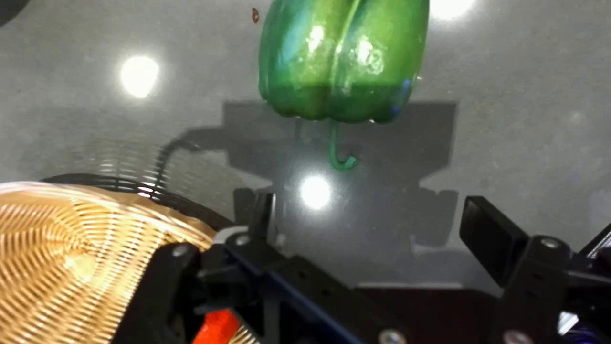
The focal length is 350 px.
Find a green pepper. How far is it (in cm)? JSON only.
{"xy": [342, 49], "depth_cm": 15.0}
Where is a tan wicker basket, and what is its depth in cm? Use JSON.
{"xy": [83, 233], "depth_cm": 25.5}
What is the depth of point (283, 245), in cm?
27.5
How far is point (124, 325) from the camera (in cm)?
8.0
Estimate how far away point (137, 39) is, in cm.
21.8
